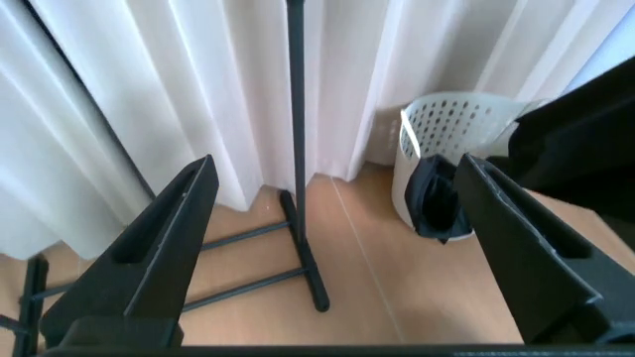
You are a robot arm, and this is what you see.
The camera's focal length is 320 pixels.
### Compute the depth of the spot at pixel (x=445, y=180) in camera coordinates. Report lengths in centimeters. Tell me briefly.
Along the camera's viewing axis, the spot at pixel (x=445, y=180) is 76.1cm out.

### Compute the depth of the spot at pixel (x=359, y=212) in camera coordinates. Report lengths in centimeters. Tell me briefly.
Along the camera's viewing axis, the spot at pixel (x=359, y=212) is 108.3cm out.

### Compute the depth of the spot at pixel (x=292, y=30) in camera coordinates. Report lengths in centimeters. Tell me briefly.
Along the camera's viewing axis, the spot at pixel (x=292, y=30) is 43.9cm out.

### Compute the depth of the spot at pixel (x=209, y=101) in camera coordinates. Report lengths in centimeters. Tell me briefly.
Along the camera's viewing axis, the spot at pixel (x=209, y=101) is 67.7cm out.

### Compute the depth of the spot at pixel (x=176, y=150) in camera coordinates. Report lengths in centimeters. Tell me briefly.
Along the camera's viewing axis, the spot at pixel (x=176, y=150) is 80.5cm out.

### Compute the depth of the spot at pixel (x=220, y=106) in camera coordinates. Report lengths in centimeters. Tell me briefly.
Along the camera's viewing axis, the spot at pixel (x=220, y=106) is 72.0cm out.

